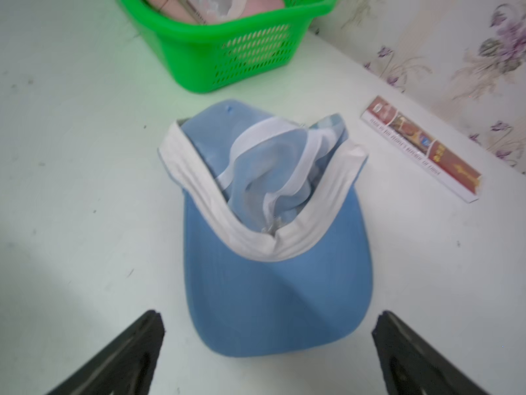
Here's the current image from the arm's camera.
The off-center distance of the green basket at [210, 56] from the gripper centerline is 6.0 centimetres to the left.
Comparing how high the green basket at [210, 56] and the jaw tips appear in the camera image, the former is higher.
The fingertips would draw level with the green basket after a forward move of 21.2 centimetres.
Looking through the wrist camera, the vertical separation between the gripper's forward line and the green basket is 10.7 centimetres up.
